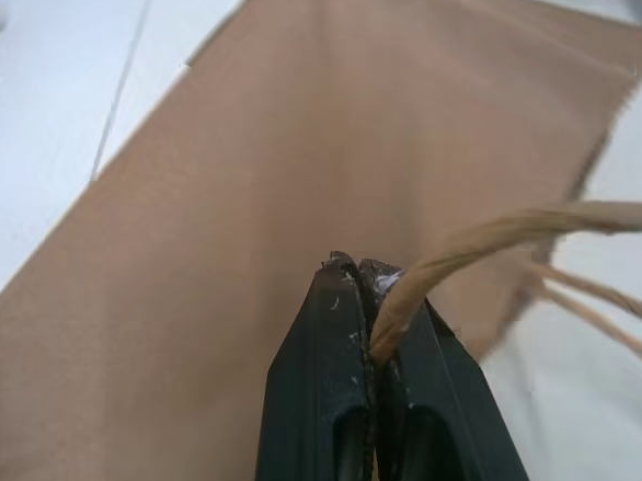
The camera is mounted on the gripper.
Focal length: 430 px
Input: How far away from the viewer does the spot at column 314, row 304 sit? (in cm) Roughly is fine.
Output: Roughly 7cm.
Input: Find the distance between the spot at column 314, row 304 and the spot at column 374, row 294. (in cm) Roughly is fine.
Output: Close to 1cm.
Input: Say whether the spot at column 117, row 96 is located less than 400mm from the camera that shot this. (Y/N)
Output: Y
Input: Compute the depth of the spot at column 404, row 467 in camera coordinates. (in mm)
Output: Maybe 62mm.
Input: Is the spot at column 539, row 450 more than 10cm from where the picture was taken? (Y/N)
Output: Y
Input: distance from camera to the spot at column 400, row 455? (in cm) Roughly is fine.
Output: Roughly 6cm.
